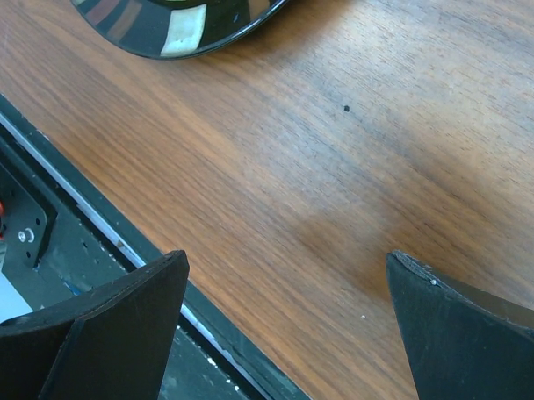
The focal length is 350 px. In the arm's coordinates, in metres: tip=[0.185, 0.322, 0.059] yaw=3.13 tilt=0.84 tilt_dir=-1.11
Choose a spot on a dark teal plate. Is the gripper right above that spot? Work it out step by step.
Dark teal plate: at (162, 30)
Where the gripper would land: (325, 236)
Offset right in the picture ~ -0.087 m
Offset up in the picture ~ 0.114 m
Picture right, in the arm's axes = (cos(yaw), sin(yaw)) = (cos(3.13), sin(3.13)) = (-1.000, 0.012)
Picture up, in the arm's axes = (-sin(yaw), cos(yaw)) = (-0.012, -1.000)
Move = offset right * picture right + offset up * picture up = -0.087 * (-1.000, 0.012) + 0.114 * (-0.012, -1.000) = (0.086, -0.115) m
New position = tip + move = (0.185, 0.322) + (0.086, -0.115) = (0.271, 0.207) m
Length of the move = sqrt(0.086**2 + (-0.115)**2) = 0.144 m
Lined up (within 0.02 m)? 0.144 >= 0.02, so no
